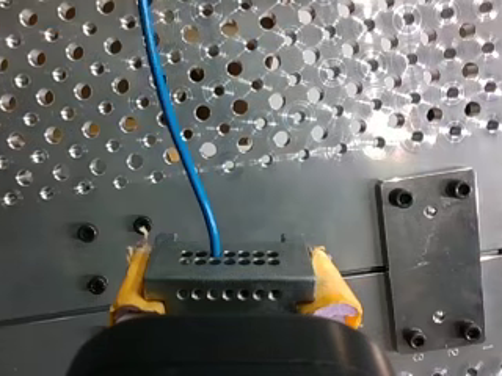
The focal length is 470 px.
Looking at the dark bolted plate, how wide is it? (Unit: millimeters)
51 mm.

Please report the distance between the lens and the dark bolted plate. (Unit: millimeters)
259 mm.

what length is the dark bolted plate
(Unit: millimeters)
99 mm.

